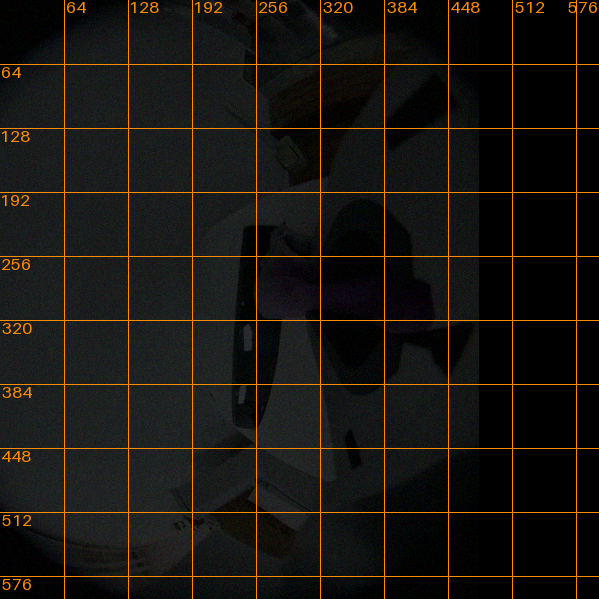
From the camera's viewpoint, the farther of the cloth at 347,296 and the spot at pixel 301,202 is the spot at pixel 301,202.
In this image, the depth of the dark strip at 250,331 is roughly 152 mm.
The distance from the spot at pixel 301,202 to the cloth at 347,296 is 100 mm.
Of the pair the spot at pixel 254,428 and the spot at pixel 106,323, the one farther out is the spot at pixel 106,323.
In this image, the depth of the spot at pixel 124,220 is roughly 211 mm.
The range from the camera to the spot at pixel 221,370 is 191 mm.
